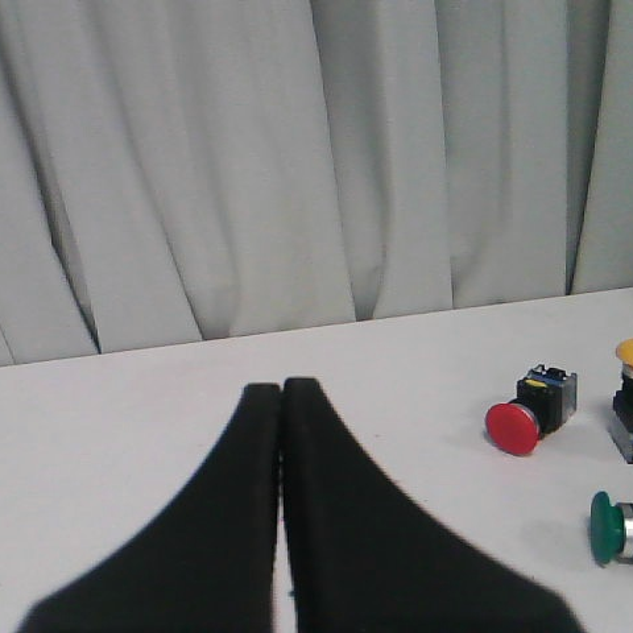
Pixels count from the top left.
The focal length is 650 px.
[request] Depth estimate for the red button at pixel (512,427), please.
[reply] 46.9 cm.
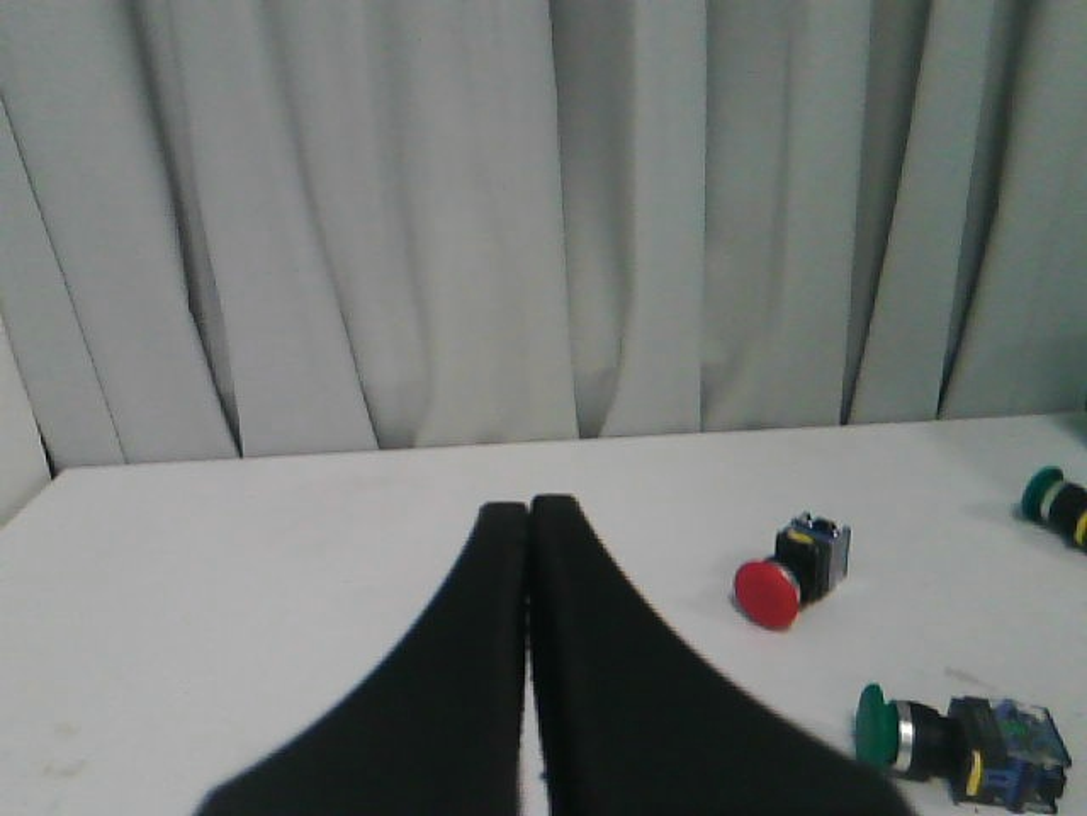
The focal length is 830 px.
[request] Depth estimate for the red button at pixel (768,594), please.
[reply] 47.4 cm.
